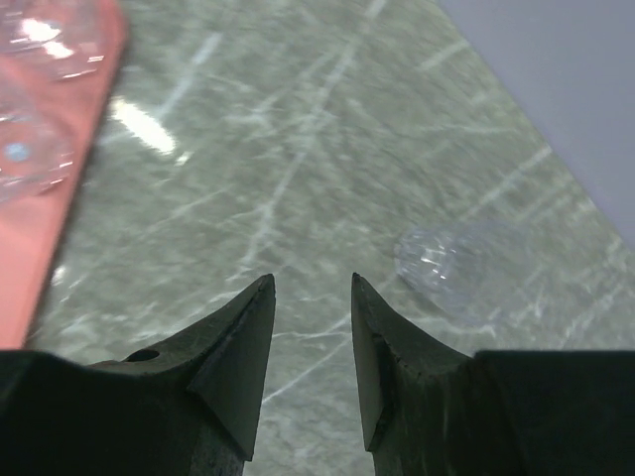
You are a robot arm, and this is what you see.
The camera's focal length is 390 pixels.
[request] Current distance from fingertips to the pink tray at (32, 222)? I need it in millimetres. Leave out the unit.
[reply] 245
